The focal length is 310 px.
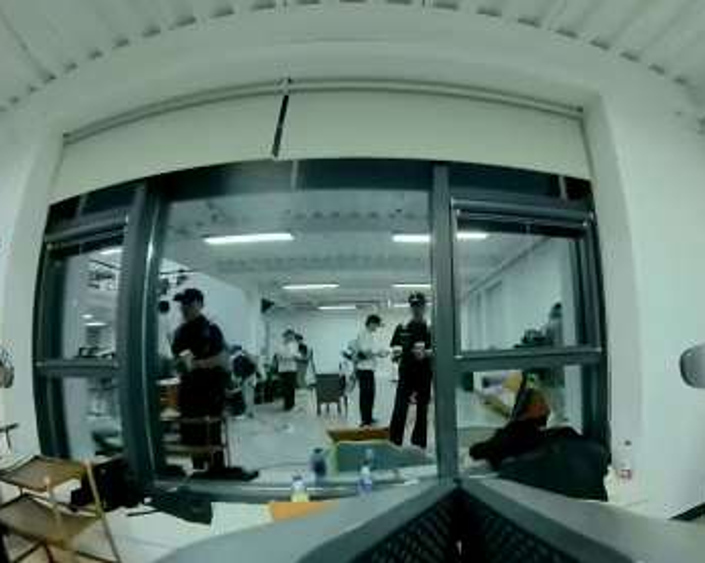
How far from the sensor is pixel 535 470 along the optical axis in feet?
3.236

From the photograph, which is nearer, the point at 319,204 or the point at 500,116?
the point at 500,116

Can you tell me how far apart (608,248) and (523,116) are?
89.5 cm

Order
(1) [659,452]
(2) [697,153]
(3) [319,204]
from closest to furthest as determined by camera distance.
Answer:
1. (1) [659,452]
2. (2) [697,153]
3. (3) [319,204]

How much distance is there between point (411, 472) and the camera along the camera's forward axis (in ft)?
5.003

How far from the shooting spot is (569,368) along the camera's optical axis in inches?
59.55

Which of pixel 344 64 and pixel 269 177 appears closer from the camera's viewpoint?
pixel 344 64

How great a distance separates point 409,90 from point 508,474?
203.9cm

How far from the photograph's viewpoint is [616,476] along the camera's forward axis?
935 millimetres

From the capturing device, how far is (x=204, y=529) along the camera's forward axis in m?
1.121

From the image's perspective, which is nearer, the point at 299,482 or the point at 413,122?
the point at 299,482

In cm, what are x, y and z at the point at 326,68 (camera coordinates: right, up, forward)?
(-20.2, 112.6, 159.0)

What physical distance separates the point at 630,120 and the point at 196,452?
3.507 m

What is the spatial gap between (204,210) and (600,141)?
403.4 cm

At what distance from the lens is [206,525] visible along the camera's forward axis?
114.8 centimetres

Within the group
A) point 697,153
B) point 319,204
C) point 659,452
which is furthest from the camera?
point 319,204

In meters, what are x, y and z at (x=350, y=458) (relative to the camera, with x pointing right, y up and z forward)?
(-0.067, -1.058, 1.723)

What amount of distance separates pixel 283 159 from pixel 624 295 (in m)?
1.837

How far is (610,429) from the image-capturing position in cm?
108.5

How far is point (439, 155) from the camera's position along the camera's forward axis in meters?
1.495

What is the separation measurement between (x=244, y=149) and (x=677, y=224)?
2.330 meters

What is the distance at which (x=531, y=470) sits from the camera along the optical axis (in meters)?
1.003

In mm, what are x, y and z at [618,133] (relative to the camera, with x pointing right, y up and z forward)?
(1334, 903, 1214)
